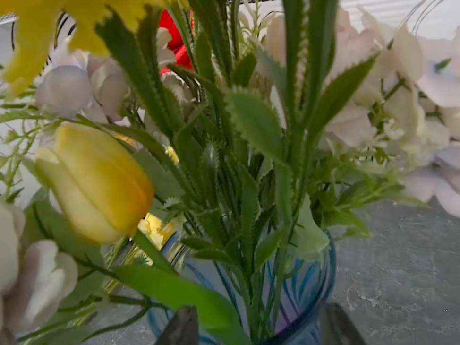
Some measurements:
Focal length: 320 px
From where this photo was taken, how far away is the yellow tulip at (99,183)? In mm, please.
approx. 113 mm
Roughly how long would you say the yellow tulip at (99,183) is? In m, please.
approx. 0.045 m
